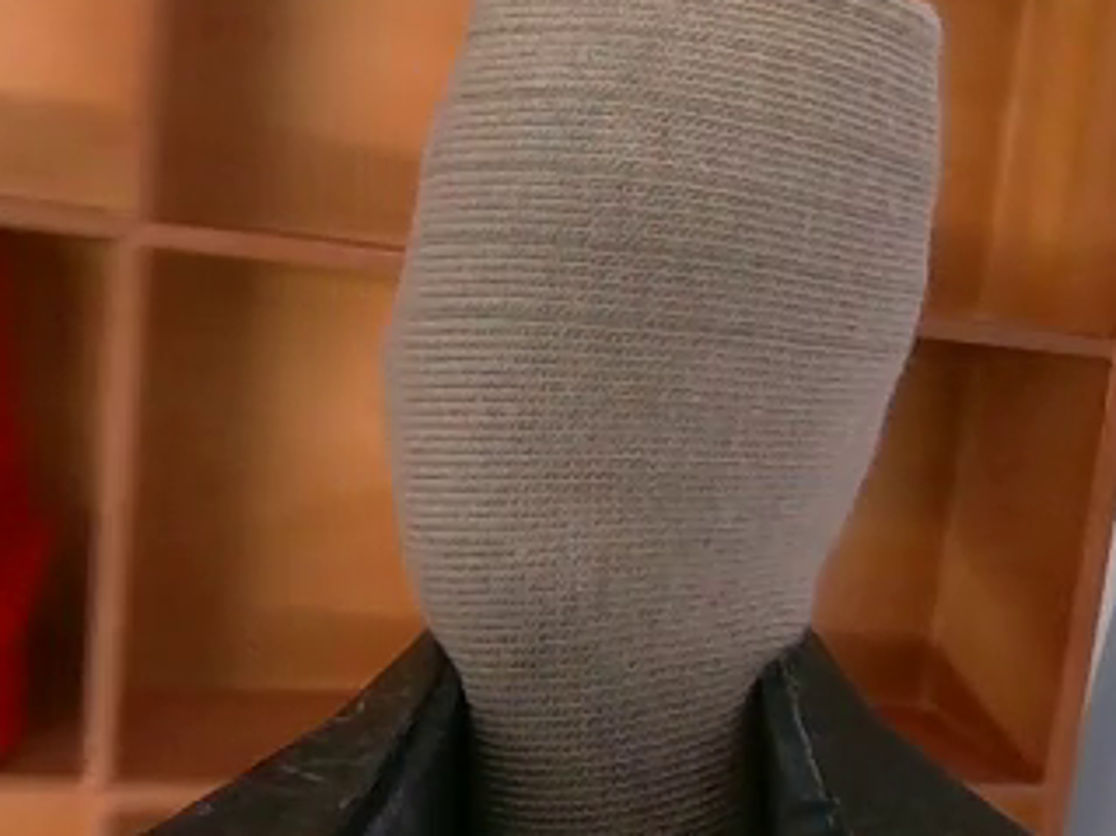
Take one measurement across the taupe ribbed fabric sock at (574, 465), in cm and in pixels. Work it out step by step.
True span ≈ 4.0 cm
Opposite edges: (392, 428), (841, 520)
Span in the image = sqrt((841 - 392)^2 + (520 - 428)^2) = 458 px
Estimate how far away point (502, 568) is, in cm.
11.4
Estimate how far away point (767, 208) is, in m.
0.110
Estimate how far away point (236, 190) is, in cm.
23.5
